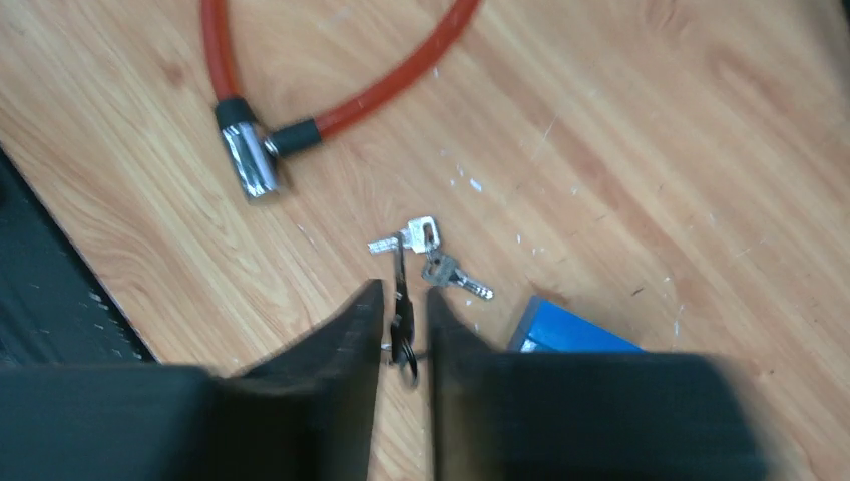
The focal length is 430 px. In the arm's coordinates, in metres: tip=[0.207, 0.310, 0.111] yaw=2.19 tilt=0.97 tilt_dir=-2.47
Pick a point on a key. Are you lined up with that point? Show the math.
Key: at (444, 273)
Going straight down, the gripper lands at: (424, 284)
Error right in the image ~ 0.012 m
Error up in the image ~ 0.006 m
Image right, in the arm's axes = (cos(yaw), sin(yaw)) = (cos(2.19), sin(2.19)) = (-0.580, 0.814)
Image up, in the arm's axes = (-sin(yaw), cos(yaw)) = (-0.814, -0.580)
Move = error right * image right + error up * image up = 0.012 * (-0.580, 0.814) + 0.006 * (-0.814, -0.580) = (-0.012, 0.006) m
Target = tip + move = (0.207, 0.310) + (-0.012, 0.006) = (0.195, 0.316) m
Length of the move = sqrt((-0.012)**2 + 0.006**2) = 0.013 m
Lined up (within 0.02 m)? 0.013 < 0.02, so yes
